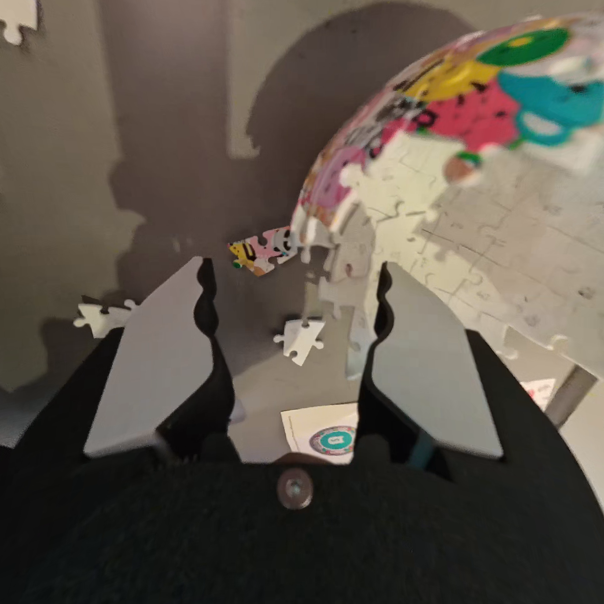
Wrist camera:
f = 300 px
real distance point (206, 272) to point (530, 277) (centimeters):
14.3
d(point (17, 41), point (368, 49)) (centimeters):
14.4
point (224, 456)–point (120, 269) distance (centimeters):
15.4
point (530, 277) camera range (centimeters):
13.5
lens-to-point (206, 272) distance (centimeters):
11.7
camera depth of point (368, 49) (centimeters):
11.9
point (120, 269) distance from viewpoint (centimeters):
17.1
